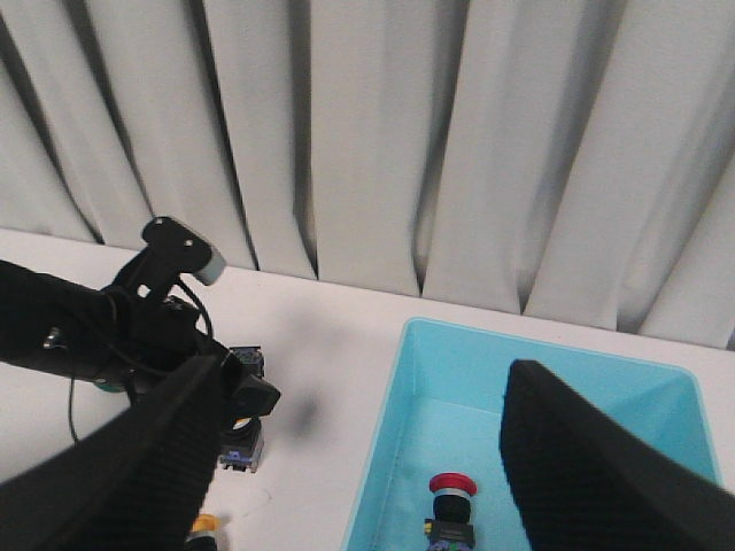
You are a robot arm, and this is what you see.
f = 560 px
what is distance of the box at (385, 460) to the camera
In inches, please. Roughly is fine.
18
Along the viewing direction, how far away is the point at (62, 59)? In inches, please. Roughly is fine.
21
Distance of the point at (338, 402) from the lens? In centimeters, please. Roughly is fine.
57
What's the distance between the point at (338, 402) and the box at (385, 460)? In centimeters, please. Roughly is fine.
11
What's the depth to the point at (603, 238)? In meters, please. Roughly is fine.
0.54
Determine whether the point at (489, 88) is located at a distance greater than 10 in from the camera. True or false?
true
